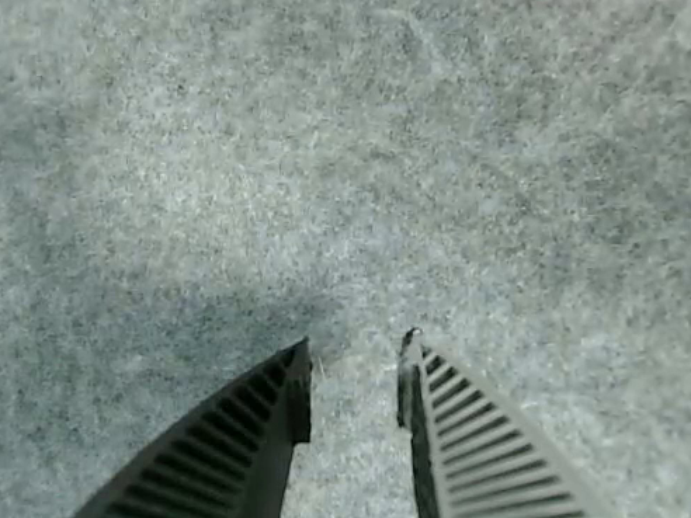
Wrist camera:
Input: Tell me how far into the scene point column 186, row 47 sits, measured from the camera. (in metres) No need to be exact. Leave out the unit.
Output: 0.16
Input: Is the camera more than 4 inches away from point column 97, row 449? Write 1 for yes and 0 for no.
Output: 1
